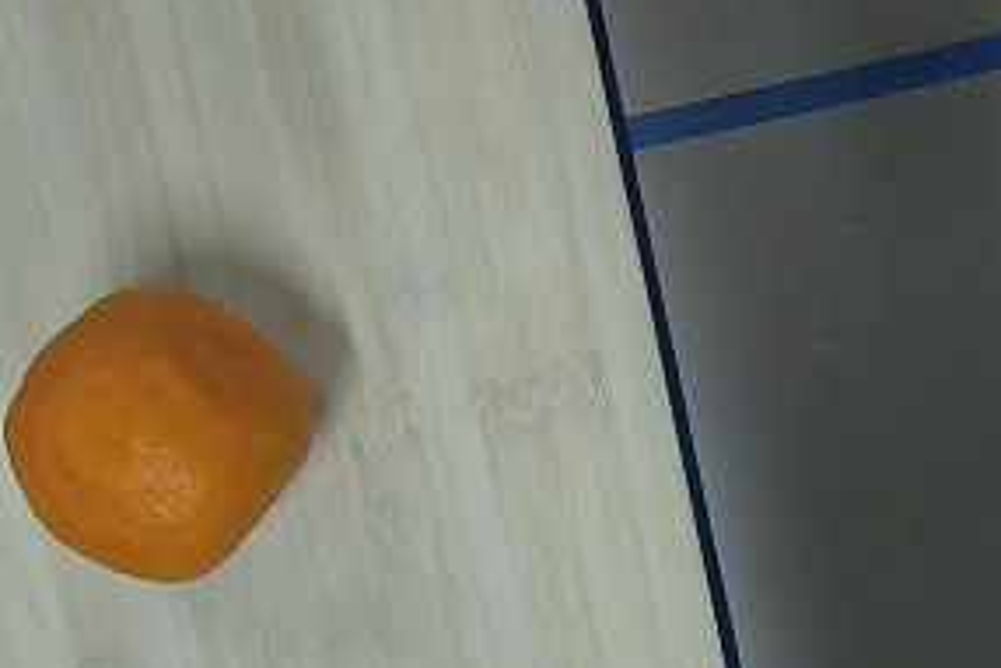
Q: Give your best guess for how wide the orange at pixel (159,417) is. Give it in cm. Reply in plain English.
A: The breadth of the orange at pixel (159,417) is about 7.0cm.
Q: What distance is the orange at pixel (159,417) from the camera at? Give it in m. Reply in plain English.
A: The orange at pixel (159,417) lies at roughly 0.415m from the camera.
